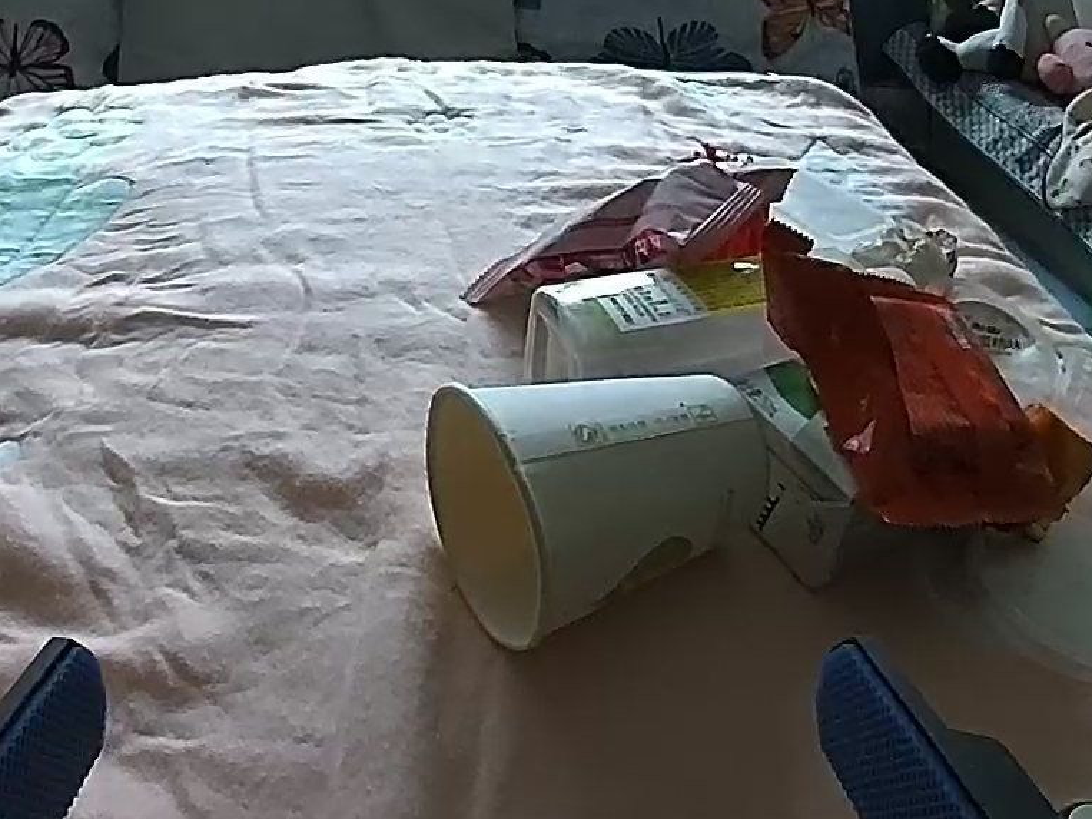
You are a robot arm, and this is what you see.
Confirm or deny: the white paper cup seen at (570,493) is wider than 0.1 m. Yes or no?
no
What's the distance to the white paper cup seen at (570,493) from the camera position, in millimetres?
213 mm
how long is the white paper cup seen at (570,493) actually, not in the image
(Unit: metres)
0.097 m
